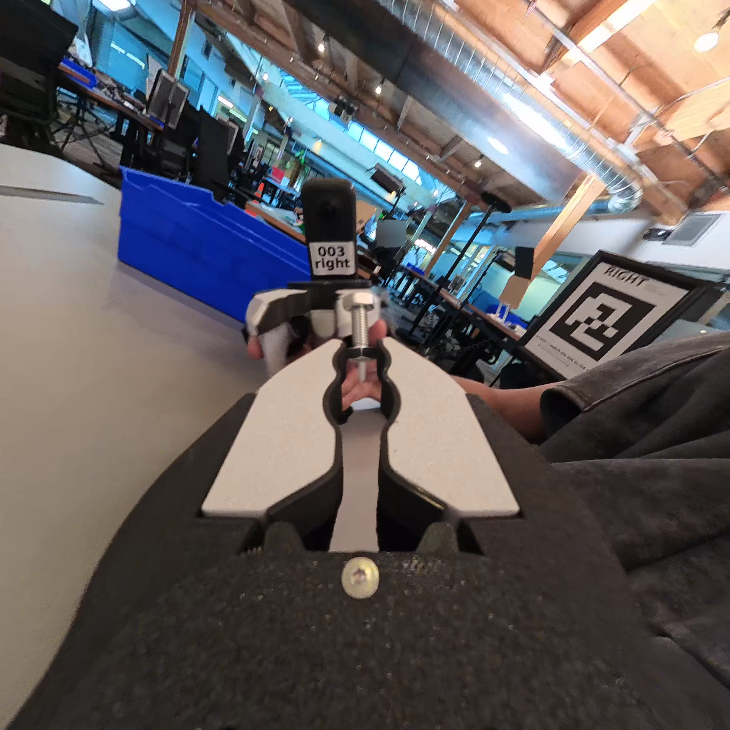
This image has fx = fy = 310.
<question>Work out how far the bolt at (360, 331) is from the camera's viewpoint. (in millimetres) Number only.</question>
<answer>136</answer>
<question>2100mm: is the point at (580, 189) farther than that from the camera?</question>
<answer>Yep.</answer>
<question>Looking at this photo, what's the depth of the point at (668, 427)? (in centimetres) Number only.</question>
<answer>30.0</answer>
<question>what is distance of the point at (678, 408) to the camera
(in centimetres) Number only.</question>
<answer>31.0</answer>
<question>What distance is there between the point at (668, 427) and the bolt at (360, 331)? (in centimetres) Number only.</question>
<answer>35.0</answer>
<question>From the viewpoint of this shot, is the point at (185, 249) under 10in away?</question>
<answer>Nope.</answer>
